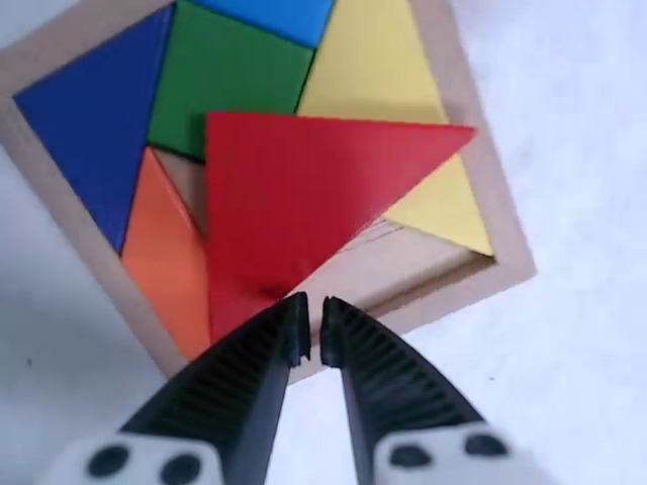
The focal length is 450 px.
Estimate the camera's range to the blue triangle @ (96, 112).
about 0.12 m
Estimate depth: the red triangle @ (294, 193).
about 0.12 m
Which is at less depth: the square wooden tray @ (505, 274) or the yellow triangle @ (369, 61)?
the yellow triangle
Identify the one closer to the camera: the spot at (174, 469) or the spot at (308, 62).
the spot at (174, 469)
